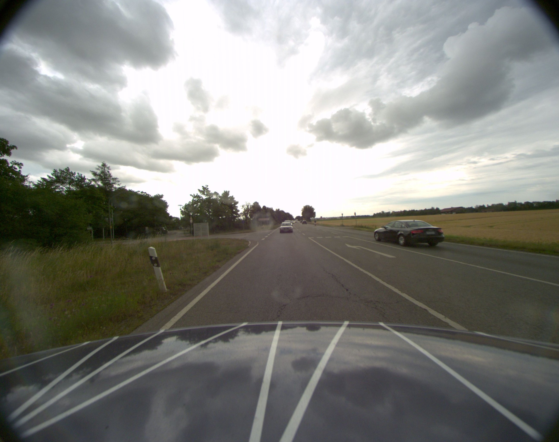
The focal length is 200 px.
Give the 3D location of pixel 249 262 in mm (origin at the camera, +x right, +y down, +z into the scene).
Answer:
(-1311, 1660, 8302)

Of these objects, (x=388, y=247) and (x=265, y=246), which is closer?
(x=388, y=247)

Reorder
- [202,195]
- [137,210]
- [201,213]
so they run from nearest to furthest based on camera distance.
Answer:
[201,213] → [202,195] → [137,210]

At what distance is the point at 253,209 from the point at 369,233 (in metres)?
43.9

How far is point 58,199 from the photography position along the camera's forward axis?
438 inches

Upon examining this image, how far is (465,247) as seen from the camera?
7926 mm

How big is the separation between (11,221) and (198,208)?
1434 inches

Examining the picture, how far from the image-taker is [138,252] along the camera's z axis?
1017cm

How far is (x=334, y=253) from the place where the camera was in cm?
981

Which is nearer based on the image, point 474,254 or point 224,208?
point 474,254

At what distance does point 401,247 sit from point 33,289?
14.6m

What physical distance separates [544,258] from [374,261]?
6438 millimetres

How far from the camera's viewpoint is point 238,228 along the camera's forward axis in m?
51.8

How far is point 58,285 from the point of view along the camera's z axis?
5.41 m

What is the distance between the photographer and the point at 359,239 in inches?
638

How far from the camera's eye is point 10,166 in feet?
49.9

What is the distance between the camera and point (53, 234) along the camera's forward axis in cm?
1081

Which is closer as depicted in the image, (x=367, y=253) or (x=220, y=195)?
(x=367, y=253)

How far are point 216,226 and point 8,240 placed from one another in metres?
32.5

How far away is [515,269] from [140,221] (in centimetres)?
6206

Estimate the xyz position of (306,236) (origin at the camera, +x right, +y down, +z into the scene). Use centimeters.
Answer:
(265, 139, 1995)

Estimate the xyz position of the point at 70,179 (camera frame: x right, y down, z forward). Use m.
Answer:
(-36.89, -7.62, 34.42)

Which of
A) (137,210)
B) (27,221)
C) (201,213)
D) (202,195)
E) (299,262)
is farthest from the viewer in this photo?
(137,210)
